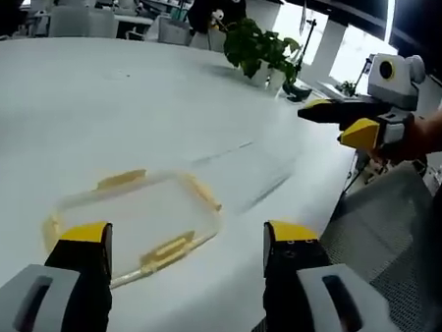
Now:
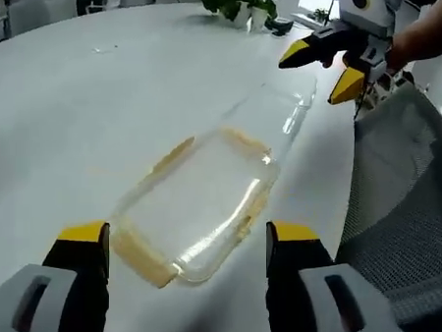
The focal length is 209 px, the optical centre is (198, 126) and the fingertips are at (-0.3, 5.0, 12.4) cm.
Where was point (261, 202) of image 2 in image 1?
[182, 251]
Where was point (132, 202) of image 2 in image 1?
[70, 206]
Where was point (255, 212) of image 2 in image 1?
[171, 258]
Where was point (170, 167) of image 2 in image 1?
[115, 190]
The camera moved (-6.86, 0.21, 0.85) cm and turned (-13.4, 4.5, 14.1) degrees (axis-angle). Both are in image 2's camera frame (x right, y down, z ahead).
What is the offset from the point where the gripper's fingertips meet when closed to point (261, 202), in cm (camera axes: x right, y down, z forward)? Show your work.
In image 1: (182, 251)
Lens distortion: large, but it has little effect on this depth
With the camera's turn undone = (182, 251) rotated by (13.4, -4.5, -14.1) degrees = (190, 195)
Disparity in x = 190 − 261 = -71 px
Pixels from centre = 190 − 198 = -8 px
Depth = (focal length × move right − pixels from centre × move ahead) / disparity = (209 × (-6.86) − (-8) × 0.85) / (-71) = (-1433.74 − (-6.8)) / (-71) = -1426.94 / (-71) = 20.1 cm
Right of the camera ≈ 6.6 cm
Down from the camera ≈ 7.9 cm
Offset = (right, down, depth) − fingertips = (6.6, 7.9, 20.1) − (-0.3, 5.0, 12.4) = (6.9, 2.9, 7.7) cm
Is that point where the fingertips would close? no
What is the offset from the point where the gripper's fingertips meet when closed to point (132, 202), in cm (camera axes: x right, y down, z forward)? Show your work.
In image 1: (70, 206)
Lens distortion: too large to triangulate
Depth ≈ 18.6 cm
Right of the camera ≈ -6.5 cm
Down from the camera ≈ 7.4 cm
Offset = (right, down, depth) − fingertips = (-6.5, 7.4, 18.6) − (-0.3, 5.0, 12.4) = (-6.2, 2.4, 6.2) cm
Is that point where the fingertips would close? no
